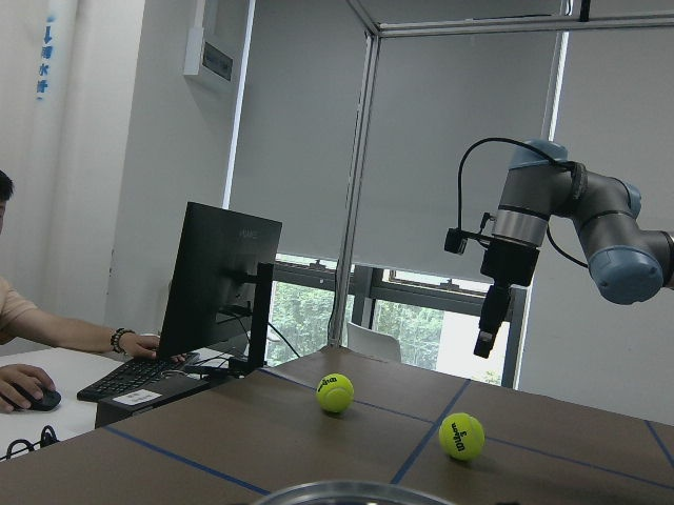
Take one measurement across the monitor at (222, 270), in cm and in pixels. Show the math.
Real span ≈ 31.3 cm
Edges: (212, 344), (231, 211)
Apparent span = √((231 − 212)² + (344 − 211)²) = 134 px
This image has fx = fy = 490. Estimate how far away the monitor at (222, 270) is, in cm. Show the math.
Distance = focal length × real span / apparent span = 490 × 31.3 / 134 = 114.5 cm
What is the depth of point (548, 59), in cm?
229.9
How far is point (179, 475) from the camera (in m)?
0.59
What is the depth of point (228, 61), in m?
2.64
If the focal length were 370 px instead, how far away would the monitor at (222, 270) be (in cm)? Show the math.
Distance = focal length × real span / apparent span = 370 × 31.3 / 134 = 86.4 cm
